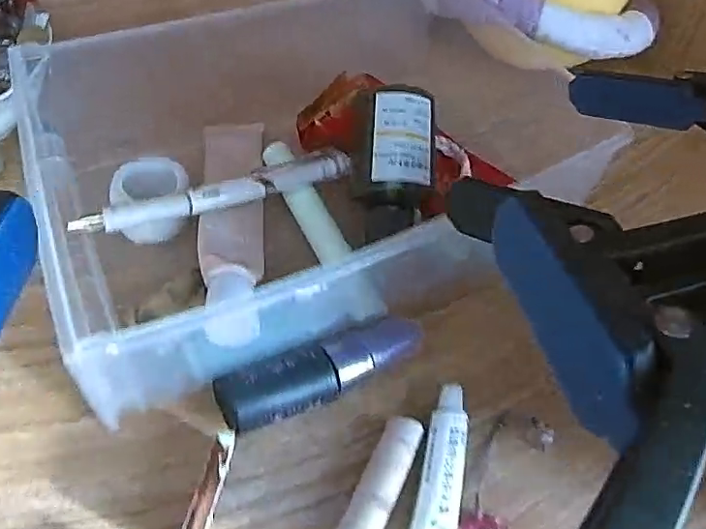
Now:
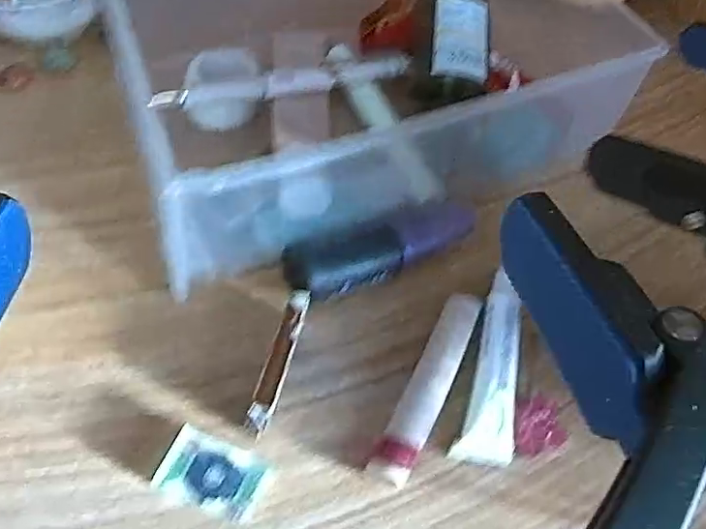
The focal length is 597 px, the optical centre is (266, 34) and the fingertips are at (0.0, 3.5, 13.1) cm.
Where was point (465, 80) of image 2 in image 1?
[408, 184]
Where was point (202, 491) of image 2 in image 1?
out of view
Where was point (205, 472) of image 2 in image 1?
out of view
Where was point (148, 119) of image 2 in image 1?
[59, 263]
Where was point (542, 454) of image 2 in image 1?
out of view
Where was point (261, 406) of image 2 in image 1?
out of view
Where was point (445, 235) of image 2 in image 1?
[385, 355]
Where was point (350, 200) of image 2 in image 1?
[282, 325]
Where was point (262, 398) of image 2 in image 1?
out of view
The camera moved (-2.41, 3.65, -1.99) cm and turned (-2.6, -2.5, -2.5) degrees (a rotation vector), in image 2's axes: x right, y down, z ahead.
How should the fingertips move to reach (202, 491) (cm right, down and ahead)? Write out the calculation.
In image 1: out of view, so can't triangulate
Estimated depth ≈ 14.9 cm
Right of the camera ≈ -2.0 cm
Down from the camera ≈ 14.7 cm
Offset = (right, down, depth) - fingertips = (-2.0, 14.7, 14.9) - (0.0, 3.5, 13.1) = (-2.0, 11.2, 1.8) cm
If I closed now, would that point be between the fingertips? no
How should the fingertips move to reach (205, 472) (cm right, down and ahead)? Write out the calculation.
In image 1: out of view, so can't triangulate
Estimated depth ≈ 15.4 cm
Right of the camera ≈ -2.0 cm
Down from the camera ≈ 14.2 cm
Offset = (right, down, depth) - fingertips = (-2.0, 14.2, 15.4) - (0.0, 3.5, 13.1) = (-2.0, 10.7, 2.3) cm
If I closed now, would that point be between the fingertips? no
